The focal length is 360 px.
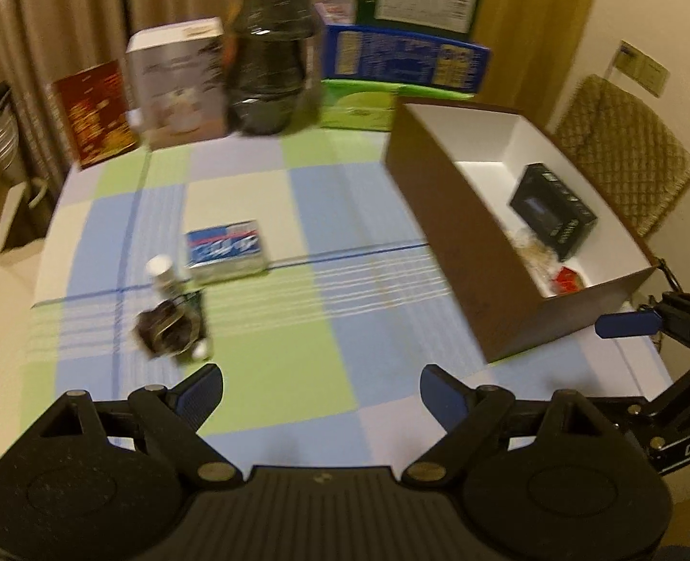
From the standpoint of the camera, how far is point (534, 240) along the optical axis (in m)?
0.43

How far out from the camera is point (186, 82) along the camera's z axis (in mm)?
429

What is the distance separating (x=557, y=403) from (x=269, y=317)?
303mm

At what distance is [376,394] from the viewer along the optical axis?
12.45 inches

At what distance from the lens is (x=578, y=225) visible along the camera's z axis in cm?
40.6

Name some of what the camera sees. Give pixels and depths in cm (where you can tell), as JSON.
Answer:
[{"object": "white carton", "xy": [178, 83], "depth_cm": 42.3}, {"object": "padded chair", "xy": [622, 149]}, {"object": "card", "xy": [170, 331], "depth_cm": 28.7}, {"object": "small white-capped bottle", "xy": [161, 277], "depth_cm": 31.7}, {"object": "brown cardboard box", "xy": [455, 245], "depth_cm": 37.9}, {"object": "blue tissue pack", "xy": [226, 252], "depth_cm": 35.6}]

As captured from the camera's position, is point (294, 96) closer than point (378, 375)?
No

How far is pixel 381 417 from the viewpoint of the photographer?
0.30 meters

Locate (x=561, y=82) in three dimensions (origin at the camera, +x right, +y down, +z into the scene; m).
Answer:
(0.689, -0.613, 0.846)

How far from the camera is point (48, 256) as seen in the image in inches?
13.70

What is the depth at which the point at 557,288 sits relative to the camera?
0.41 meters

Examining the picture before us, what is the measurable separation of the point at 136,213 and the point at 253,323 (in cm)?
23.4

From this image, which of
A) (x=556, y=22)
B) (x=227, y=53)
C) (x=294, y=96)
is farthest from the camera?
(x=556, y=22)

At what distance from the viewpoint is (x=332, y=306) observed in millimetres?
371

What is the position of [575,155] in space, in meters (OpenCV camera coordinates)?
(0.672, -0.357, 0.835)

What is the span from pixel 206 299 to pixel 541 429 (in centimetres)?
34.3

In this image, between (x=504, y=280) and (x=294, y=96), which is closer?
(x=504, y=280)

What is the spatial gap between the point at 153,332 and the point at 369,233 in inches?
10.83
